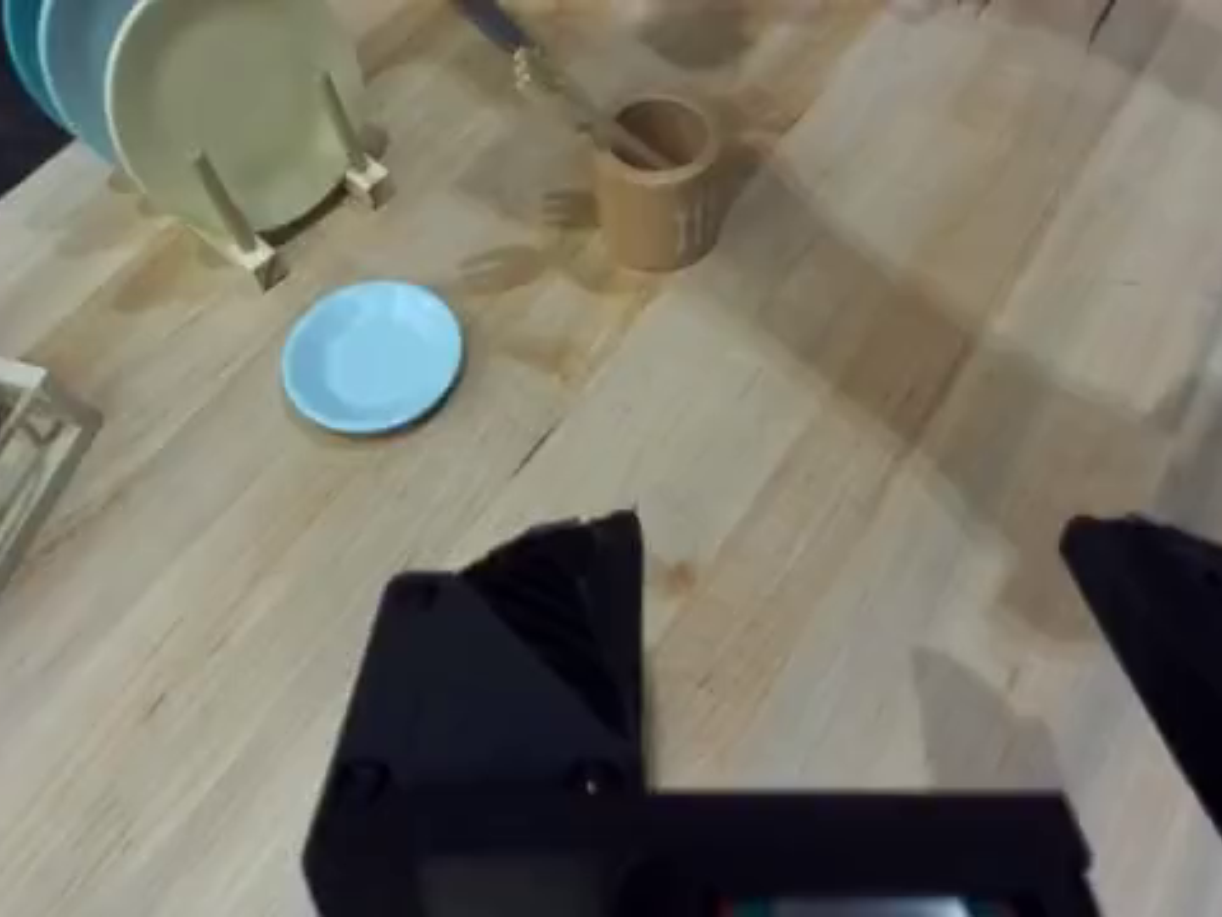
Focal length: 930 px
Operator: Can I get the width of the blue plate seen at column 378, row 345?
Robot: 79 mm
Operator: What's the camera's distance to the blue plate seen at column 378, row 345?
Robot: 422 mm
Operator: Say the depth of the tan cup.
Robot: 409 mm
